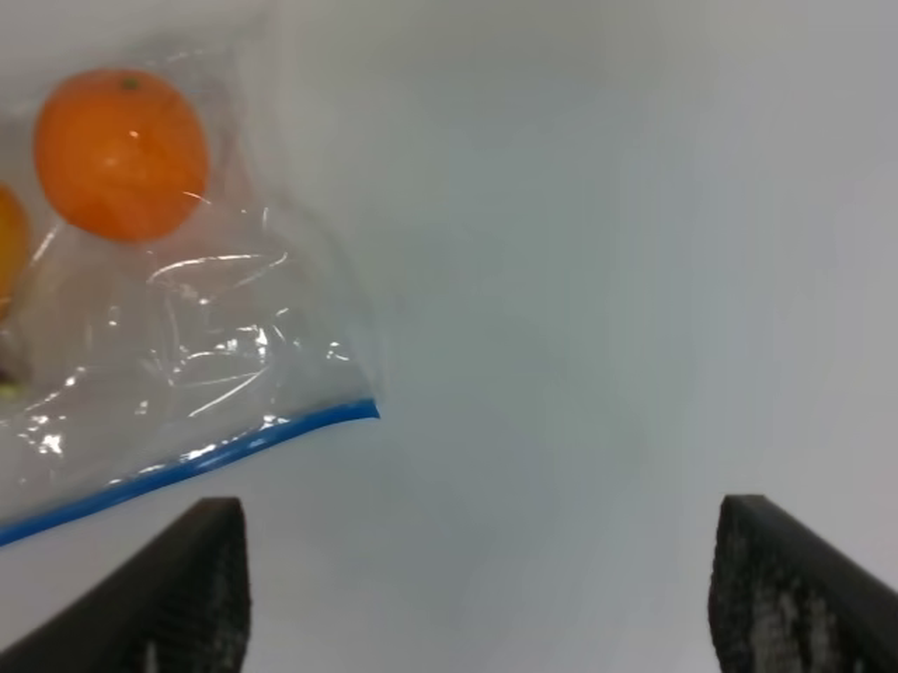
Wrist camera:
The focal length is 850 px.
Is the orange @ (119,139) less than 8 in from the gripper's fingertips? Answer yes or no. No
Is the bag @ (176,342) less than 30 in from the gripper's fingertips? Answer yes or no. Yes
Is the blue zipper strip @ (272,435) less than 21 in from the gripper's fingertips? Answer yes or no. Yes
